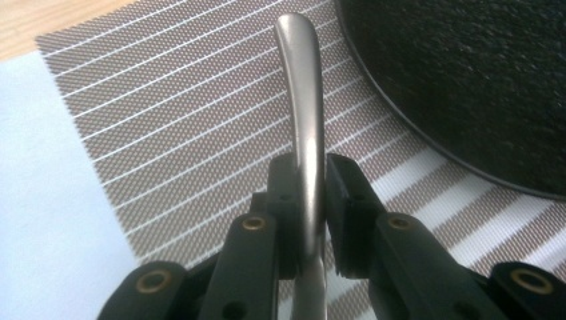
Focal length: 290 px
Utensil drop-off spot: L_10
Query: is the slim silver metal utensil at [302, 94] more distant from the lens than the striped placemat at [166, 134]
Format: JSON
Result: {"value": false}
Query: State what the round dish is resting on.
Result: A woven, striped placemat.
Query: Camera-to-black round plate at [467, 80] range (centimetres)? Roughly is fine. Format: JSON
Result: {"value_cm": 15}
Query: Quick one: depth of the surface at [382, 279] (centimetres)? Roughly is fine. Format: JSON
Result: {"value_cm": 7}
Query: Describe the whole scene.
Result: A dark gripper holds a slim, shiny metal utensil upright in the middle of the view. Behind it is a brown and white striped placemat with part of a round black dish at the upper right. A pale bluish-white sheet or surface is on the left, with a bit of light wood in the top left corner.
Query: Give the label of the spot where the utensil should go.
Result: L_10
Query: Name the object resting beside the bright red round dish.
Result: The round dish is black, not red; a striped placemat lies beside it.
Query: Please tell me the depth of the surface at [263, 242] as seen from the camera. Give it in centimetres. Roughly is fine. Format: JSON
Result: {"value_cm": 6}
